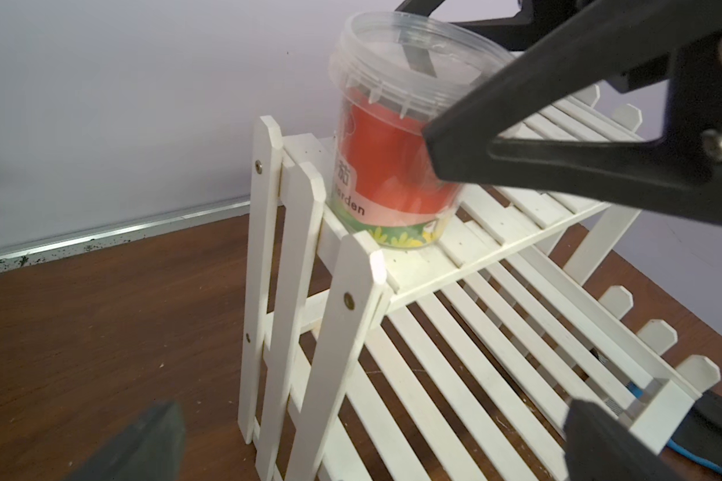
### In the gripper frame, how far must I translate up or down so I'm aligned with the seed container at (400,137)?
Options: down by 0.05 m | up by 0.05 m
up by 0.05 m

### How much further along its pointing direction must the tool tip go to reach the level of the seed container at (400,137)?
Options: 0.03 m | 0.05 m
0.05 m

